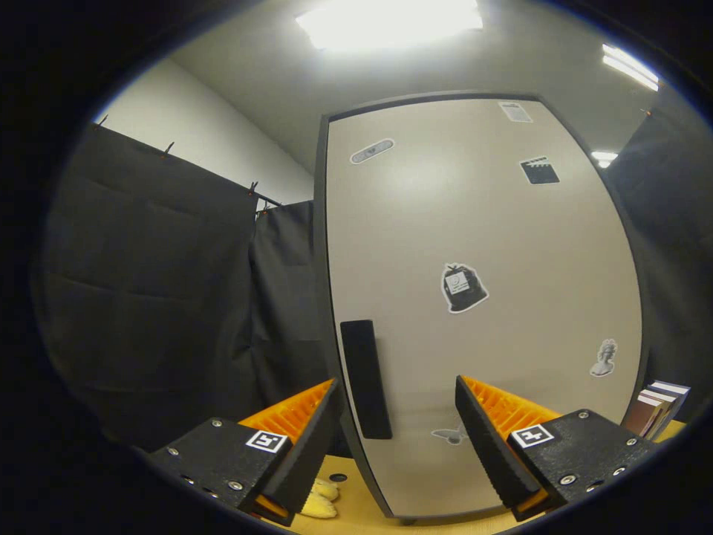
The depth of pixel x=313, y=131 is 1.86 m.
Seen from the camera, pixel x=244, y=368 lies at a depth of 0.85 m.
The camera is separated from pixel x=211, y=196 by 1.00 m.
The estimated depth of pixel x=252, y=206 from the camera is 1.25 m.
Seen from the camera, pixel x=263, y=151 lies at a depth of 1.71 m.
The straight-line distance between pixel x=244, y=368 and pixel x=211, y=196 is 0.90 m.
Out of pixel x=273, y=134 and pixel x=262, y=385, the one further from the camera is pixel x=273, y=134.
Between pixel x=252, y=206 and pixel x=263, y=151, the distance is 0.88 m.
